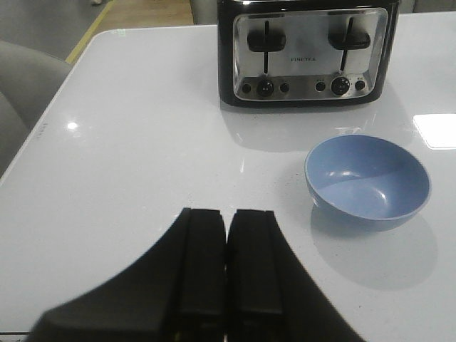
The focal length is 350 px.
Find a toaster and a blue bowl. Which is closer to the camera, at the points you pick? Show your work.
Toaster: at (290, 53), depth ~ 51.8 cm
Blue bowl: at (366, 182), depth ~ 45.0 cm
Compare the depths: 45.0 < 51.8
Answer: blue bowl
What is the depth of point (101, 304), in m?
0.065
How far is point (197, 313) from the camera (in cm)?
7.2
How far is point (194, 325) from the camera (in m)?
0.072
